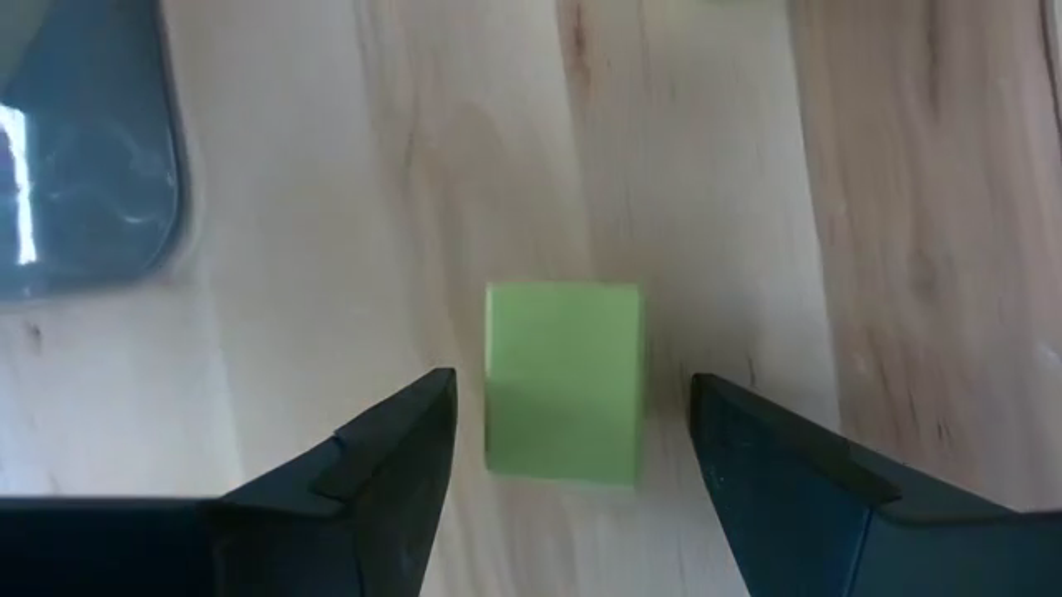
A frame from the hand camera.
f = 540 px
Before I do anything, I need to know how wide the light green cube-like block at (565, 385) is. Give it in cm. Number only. 2.8
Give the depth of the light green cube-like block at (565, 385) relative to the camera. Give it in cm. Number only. 9.5
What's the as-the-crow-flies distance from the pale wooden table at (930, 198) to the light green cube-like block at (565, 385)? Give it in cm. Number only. 7.8
